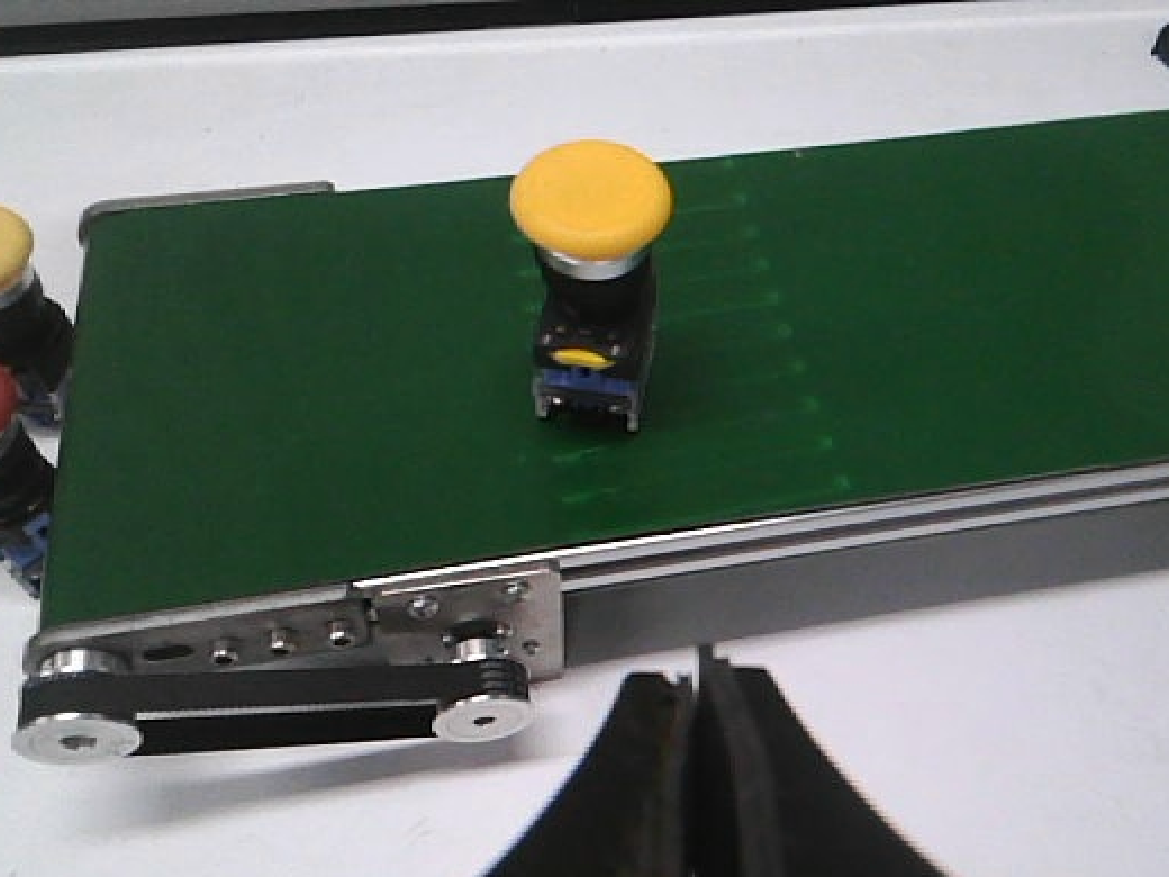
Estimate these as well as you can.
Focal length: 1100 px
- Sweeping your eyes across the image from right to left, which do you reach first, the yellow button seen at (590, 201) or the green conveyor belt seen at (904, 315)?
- The green conveyor belt
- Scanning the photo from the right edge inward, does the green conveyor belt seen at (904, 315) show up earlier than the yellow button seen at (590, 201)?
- Yes
